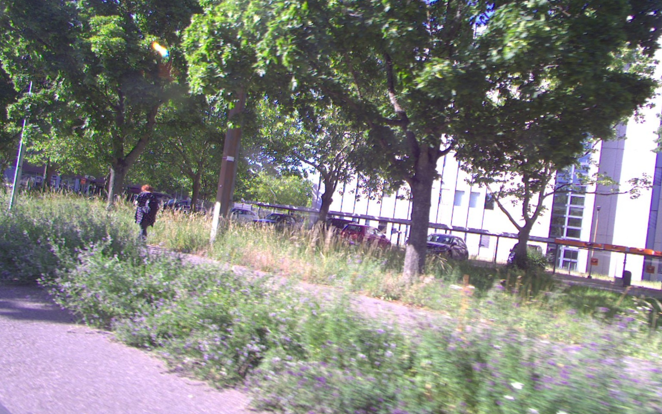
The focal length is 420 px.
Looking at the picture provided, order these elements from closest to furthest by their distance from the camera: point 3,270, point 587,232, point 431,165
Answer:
point 3,270 < point 431,165 < point 587,232

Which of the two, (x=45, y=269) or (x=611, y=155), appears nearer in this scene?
(x=45, y=269)

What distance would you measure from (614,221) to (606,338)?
43666 mm

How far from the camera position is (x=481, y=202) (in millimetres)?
48921

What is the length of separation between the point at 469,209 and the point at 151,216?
43.7m

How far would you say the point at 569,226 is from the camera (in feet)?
154

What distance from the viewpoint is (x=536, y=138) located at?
8.20m

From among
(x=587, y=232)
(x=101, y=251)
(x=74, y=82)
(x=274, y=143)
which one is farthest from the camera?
(x=587, y=232)

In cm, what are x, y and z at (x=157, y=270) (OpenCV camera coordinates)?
(-202, 72, 509)

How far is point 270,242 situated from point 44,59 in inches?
296

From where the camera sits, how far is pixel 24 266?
214 inches

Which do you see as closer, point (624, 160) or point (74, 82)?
point (74, 82)

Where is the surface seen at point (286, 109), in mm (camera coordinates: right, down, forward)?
(-933, -2009, 9276)

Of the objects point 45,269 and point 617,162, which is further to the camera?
point 617,162

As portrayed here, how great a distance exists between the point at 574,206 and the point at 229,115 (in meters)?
41.8

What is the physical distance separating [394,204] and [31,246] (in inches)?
1905

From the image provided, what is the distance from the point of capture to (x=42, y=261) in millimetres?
5969

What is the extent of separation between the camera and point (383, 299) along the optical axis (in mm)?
7922

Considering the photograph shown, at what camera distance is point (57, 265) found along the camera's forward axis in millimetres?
6083

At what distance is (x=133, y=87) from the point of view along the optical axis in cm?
1130

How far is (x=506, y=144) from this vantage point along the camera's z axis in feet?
34.8

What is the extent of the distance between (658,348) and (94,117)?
51.6 feet

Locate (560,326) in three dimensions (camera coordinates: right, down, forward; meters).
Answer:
(3.77, 1.88, 6.66)
